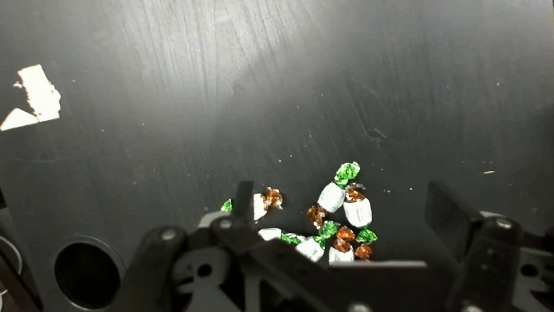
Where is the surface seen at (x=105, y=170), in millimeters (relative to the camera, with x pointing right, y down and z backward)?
(-161, 12, -294)

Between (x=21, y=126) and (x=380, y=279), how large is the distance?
346 millimetres

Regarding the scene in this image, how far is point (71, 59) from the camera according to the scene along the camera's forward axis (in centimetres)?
27.9

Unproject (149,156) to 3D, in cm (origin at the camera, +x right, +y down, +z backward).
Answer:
(-11.7, 0.0, -28.7)

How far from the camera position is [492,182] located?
0.828ft

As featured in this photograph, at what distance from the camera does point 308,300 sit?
2.89 inches

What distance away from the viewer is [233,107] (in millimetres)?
269

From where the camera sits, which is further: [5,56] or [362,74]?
[5,56]

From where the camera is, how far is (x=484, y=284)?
0.254ft

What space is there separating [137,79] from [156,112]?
0.032 m

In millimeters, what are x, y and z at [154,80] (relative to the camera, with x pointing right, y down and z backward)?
(-108, -65, -274)

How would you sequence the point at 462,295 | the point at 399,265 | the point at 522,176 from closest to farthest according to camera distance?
the point at 462,295
the point at 399,265
the point at 522,176

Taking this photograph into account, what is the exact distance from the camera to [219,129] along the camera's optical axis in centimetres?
27.4

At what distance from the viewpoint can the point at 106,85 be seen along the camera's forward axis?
11.01 inches

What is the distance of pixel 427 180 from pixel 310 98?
0.117 m

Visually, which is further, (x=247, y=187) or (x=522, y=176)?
(x=522, y=176)

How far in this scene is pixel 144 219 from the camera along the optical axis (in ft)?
0.980

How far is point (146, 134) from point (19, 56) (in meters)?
0.133

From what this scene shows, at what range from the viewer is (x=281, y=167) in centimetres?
27.3

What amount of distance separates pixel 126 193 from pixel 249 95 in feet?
0.488

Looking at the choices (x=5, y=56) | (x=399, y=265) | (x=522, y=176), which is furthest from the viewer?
(x=5, y=56)

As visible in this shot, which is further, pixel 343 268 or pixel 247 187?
pixel 247 187

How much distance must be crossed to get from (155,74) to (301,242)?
192mm
